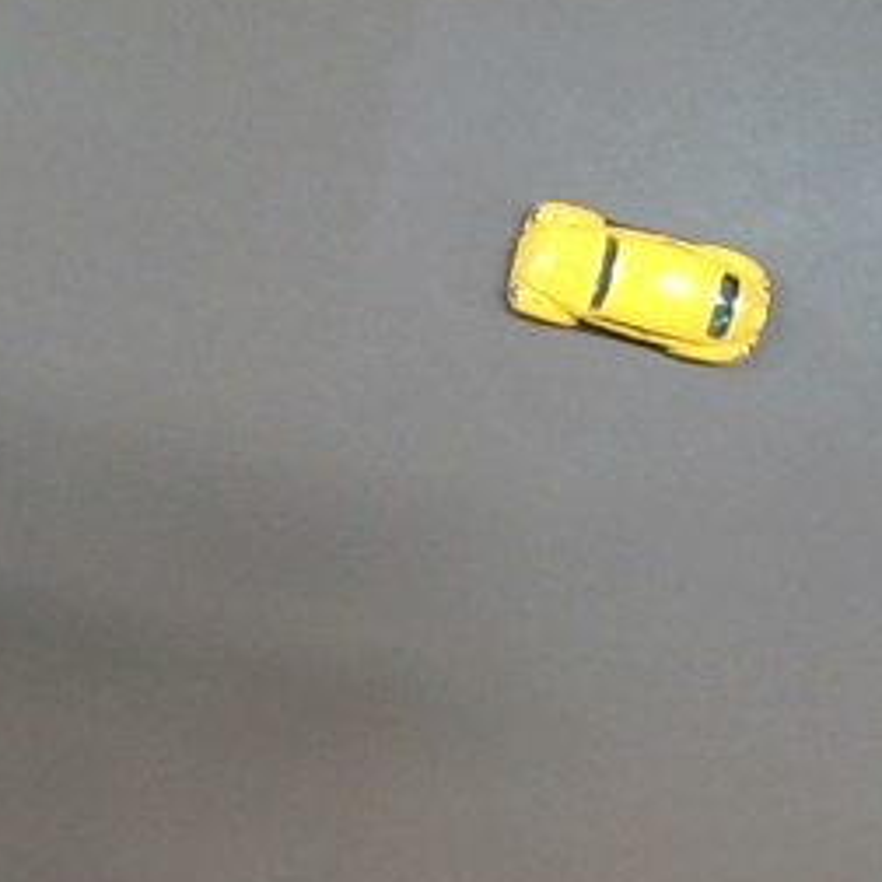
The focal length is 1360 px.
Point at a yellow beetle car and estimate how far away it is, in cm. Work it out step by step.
Position in the image: (680, 295)
Edges: (515, 251), (765, 318)
Size in pixels = √((765 - 515)² + (318 - 251)²) = 259 px
Actual size ≈ 10.5 cm
Distance from the camera = focal length · actual size / size in pixels = 1360 · 10.5 / 259 = 55.1 cm
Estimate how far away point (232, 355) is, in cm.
57.5
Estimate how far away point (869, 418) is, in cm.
57.2
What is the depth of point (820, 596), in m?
0.586
